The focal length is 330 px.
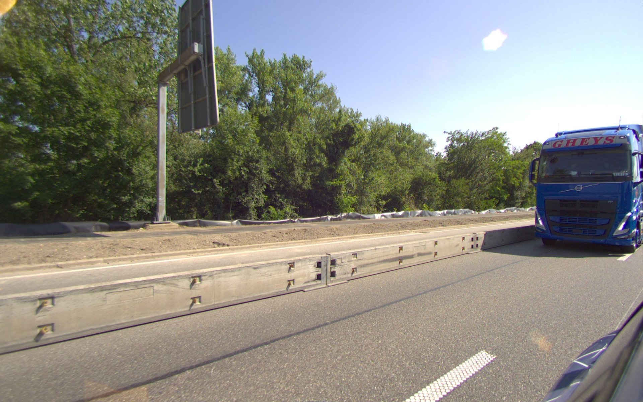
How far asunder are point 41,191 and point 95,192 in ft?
5.47

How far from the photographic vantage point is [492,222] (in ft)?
70.0

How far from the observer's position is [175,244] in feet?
29.8

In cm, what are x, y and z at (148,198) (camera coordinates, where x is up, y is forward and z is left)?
(-7, 1459, 739)

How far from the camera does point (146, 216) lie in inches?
572

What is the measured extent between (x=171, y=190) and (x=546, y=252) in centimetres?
1625

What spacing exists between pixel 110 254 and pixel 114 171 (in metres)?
6.45

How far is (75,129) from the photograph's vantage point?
11992 mm

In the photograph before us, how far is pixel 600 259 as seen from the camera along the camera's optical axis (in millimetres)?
8541

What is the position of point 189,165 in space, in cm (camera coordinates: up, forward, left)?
(141, 1551, 597)

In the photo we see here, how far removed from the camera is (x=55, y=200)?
12267 millimetres

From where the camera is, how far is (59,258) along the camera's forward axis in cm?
726

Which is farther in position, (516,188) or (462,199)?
(516,188)

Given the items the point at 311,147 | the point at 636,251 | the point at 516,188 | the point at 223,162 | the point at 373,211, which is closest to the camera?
the point at 636,251

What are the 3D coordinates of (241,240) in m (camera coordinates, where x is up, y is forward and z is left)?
(-1.30, 10.39, 2.35)

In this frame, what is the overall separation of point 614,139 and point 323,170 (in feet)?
45.2

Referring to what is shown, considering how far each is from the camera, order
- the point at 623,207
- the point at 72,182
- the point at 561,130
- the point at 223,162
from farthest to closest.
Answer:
the point at 223,162
the point at 72,182
the point at 561,130
the point at 623,207

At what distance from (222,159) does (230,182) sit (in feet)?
3.76

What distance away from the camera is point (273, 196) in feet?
61.4

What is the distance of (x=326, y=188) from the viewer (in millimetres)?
21231

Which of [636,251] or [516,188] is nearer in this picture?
[636,251]

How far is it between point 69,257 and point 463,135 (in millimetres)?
39982

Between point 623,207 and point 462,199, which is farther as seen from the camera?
point 462,199
